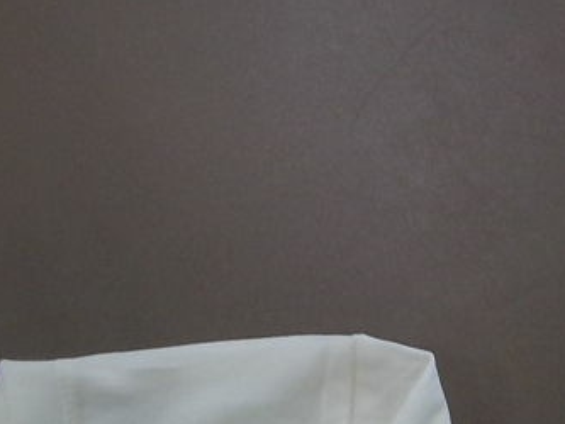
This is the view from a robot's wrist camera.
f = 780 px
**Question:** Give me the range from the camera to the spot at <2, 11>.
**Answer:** It's roughly 0.382 metres from the lens.

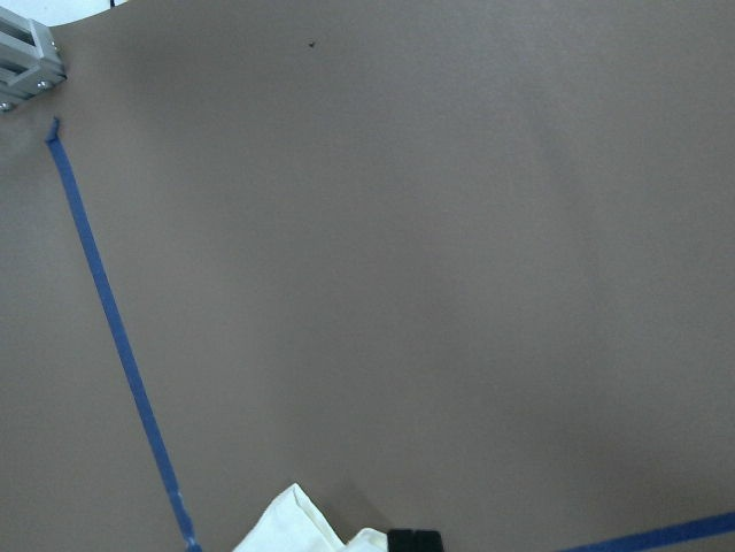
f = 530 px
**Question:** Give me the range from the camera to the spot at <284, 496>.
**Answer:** It's roughly 0.324 metres from the lens.

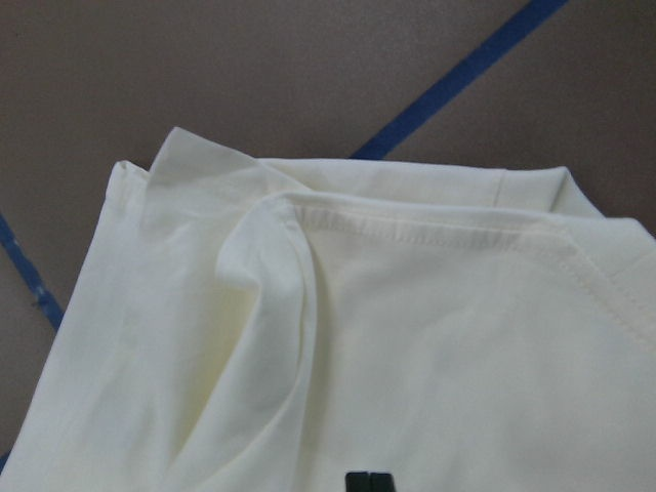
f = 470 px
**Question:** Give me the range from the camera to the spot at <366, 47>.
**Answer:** It's roughly 0.206 metres from the lens.

